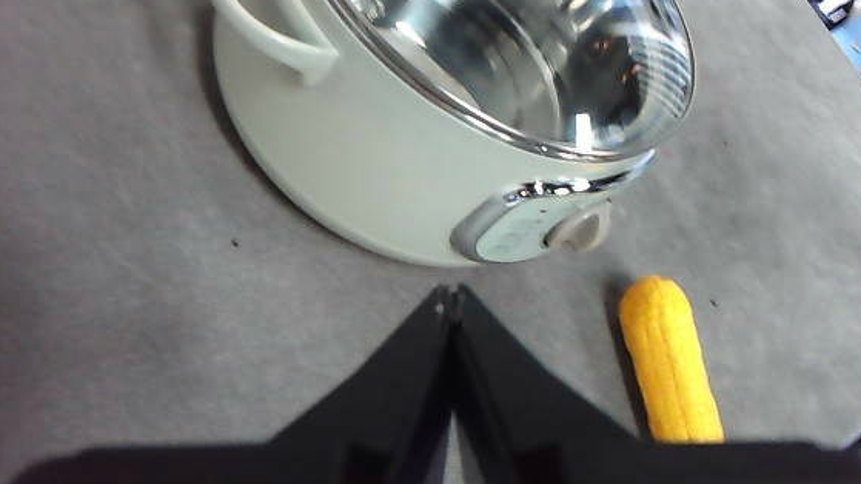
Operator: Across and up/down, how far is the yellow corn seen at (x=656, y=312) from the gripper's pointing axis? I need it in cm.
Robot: right 12.7 cm and down 16.2 cm
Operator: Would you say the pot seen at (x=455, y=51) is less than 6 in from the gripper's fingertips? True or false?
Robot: false
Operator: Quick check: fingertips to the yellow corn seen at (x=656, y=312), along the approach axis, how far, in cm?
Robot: 25.7 cm
